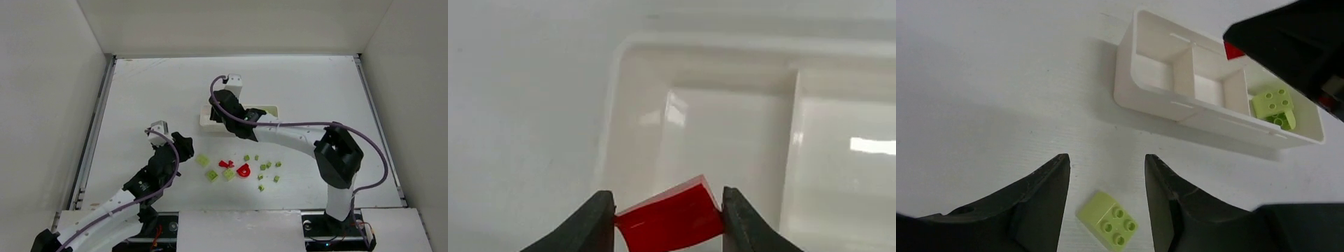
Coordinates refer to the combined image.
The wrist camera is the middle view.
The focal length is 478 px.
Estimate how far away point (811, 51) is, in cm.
21.0
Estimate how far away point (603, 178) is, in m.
0.232
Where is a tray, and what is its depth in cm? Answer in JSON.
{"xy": [804, 49], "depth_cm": 21.1}
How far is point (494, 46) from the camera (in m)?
0.336
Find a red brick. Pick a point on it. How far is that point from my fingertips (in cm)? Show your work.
Where the fingertips would meet: at (669, 200), depth ≈ 14.9 cm
Red brick: at (666, 222), depth ≈ 14.6 cm
Ahead = object depth − fingertip depth = 14.6 − 14.9 = -0.3 cm
Right of the fingertips ≈ -0.1 cm
Down from the fingertips ≈ 0.6 cm
Straight-line distance = √(ahead² + right² + down²) = √((-0.3)² + (-0.1)² + 0.6²) = 0.7 cm
